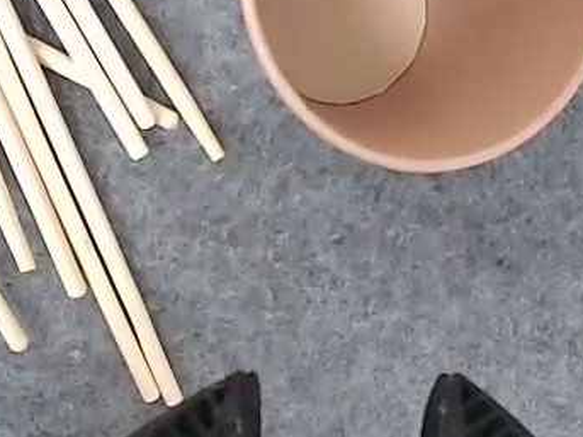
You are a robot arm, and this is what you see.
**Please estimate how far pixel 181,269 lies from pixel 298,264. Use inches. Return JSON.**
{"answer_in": 1.4}

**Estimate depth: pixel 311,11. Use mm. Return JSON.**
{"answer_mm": 232}

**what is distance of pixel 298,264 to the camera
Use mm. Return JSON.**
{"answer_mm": 242}

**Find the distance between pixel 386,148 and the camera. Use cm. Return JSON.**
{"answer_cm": 15.5}

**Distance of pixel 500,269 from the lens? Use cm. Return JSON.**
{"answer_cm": 25.5}

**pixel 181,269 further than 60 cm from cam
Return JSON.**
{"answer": false}

